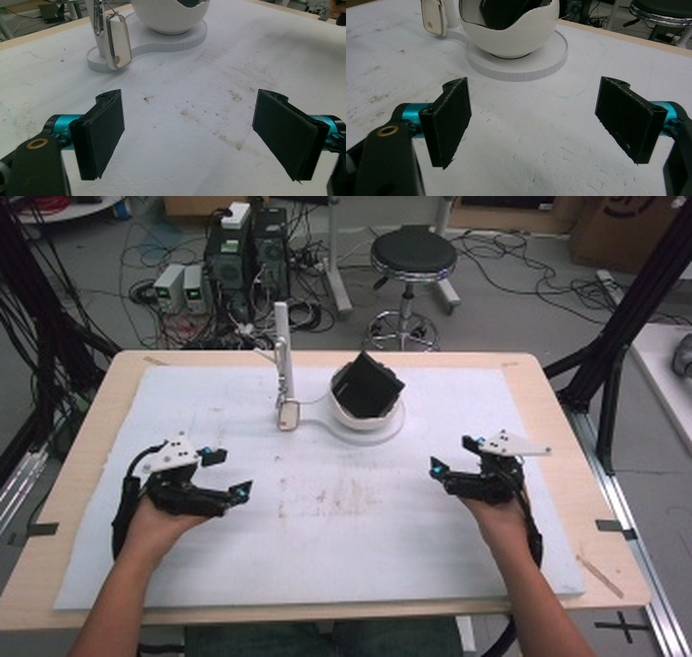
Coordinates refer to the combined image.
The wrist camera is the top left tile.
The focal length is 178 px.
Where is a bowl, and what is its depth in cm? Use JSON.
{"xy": [171, 16], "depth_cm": 26.8}
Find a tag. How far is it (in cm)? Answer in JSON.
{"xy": [118, 42], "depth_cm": 23.2}
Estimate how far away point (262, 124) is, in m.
0.101
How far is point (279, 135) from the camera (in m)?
0.086
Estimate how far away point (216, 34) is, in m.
0.361
